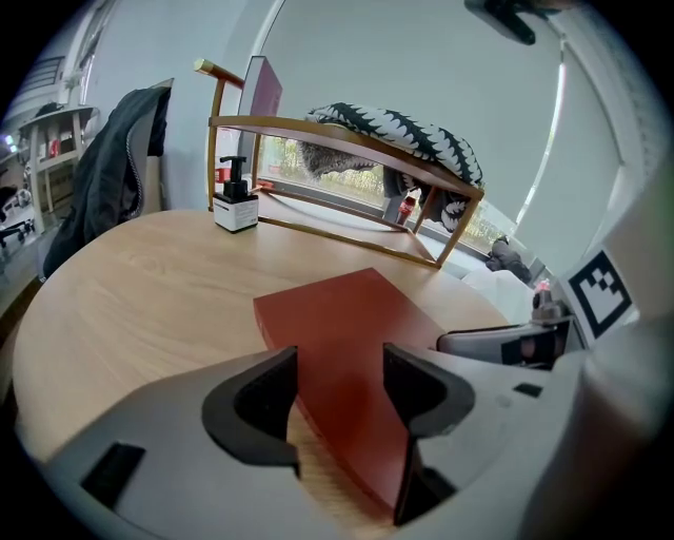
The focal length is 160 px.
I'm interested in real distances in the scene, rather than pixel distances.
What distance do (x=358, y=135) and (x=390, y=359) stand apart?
337mm

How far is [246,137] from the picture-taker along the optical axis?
0.66 m

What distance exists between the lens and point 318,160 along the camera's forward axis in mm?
496

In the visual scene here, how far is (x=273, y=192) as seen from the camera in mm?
575

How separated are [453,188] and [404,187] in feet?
0.81

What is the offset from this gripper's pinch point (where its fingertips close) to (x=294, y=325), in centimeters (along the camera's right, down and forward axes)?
(-4.6, -0.8, 1.4)

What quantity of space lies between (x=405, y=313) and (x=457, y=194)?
425mm

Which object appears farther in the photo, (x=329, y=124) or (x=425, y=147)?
(x=329, y=124)

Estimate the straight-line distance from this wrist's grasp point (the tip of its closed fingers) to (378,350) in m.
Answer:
0.03

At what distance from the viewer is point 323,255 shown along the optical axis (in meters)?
0.29

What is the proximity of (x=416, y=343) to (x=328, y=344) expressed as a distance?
91mm

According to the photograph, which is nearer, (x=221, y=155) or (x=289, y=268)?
(x=289, y=268)

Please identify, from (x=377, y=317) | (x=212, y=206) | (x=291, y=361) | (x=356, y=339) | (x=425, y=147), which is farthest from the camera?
(x=212, y=206)

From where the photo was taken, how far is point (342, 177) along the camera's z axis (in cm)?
85.0

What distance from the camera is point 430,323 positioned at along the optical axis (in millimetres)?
170

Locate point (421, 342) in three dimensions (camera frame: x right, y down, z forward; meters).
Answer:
(0.083, 0.073, 0.144)

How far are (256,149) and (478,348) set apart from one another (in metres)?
0.73

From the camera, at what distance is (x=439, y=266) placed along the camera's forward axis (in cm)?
40.1

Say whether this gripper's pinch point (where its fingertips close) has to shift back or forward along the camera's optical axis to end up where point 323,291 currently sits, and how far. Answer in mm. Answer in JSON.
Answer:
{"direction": "forward", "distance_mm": 55}

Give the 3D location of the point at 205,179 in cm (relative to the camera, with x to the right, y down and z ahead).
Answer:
(-62.3, -41.8, 54.6)

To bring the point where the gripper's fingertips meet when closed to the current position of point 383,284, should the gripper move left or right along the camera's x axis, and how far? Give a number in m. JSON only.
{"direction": "right", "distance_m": 0.049}

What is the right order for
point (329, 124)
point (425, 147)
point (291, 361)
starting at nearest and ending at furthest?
1. point (291, 361)
2. point (425, 147)
3. point (329, 124)

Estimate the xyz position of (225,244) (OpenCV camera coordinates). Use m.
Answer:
(-0.197, -0.045, 0.237)

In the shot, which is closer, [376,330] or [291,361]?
[291,361]

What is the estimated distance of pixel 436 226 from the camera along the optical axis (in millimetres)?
967

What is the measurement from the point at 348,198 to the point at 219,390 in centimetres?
93.8

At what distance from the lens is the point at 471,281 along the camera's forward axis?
0.60 m
